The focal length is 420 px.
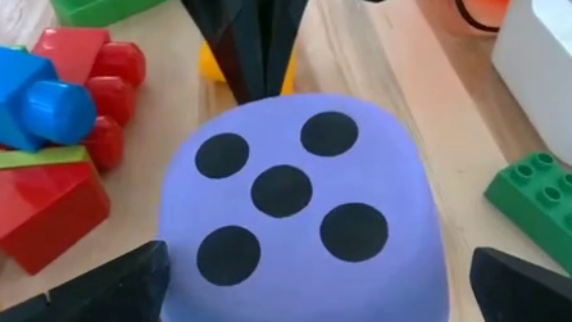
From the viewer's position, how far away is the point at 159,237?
116 mm

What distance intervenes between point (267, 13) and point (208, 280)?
4.24 inches

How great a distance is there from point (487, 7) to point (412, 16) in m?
0.066

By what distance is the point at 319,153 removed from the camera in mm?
118

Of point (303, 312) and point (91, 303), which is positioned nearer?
point (91, 303)

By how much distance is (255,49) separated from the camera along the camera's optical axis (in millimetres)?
159

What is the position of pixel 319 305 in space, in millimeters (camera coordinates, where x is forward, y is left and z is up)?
(96, -8, -34)

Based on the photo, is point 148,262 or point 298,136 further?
point 298,136

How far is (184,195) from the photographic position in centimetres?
12.0

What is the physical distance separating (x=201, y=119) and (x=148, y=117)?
32mm

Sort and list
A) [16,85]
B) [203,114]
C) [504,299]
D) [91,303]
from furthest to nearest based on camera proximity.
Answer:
[203,114] → [16,85] → [504,299] → [91,303]

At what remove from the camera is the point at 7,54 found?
18.5 cm

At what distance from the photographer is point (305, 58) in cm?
29.7

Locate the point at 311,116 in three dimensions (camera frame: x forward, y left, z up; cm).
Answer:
(12.7, -0.7, 1.3)

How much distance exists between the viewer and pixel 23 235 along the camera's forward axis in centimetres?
17.0

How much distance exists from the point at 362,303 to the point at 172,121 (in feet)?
0.613

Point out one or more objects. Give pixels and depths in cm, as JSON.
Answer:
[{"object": "purple die", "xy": [295, 235], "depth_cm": 10.5}]

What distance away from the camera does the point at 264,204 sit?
4.42 inches
